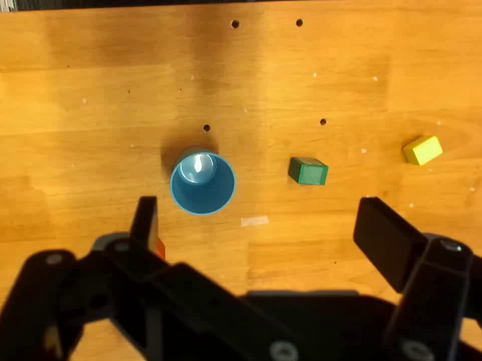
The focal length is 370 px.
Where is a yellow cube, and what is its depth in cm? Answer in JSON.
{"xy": [423, 149], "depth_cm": 51.7}
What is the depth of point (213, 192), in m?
0.498
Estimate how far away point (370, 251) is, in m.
0.150
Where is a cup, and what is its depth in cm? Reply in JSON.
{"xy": [202, 179], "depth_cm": 52.9}
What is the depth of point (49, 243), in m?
0.537
